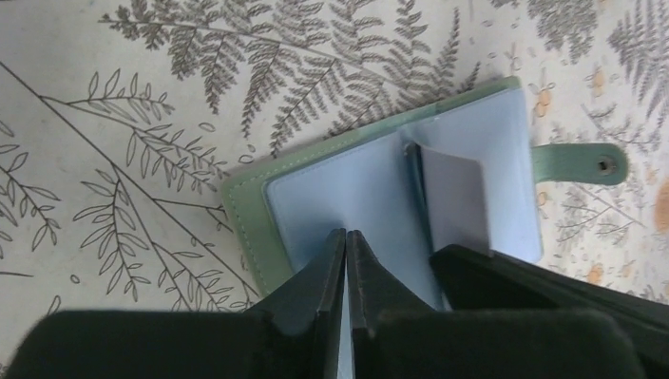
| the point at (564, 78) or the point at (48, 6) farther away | the point at (564, 78) |
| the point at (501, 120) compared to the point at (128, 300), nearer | the point at (128, 300) |
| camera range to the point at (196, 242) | 5 inches |
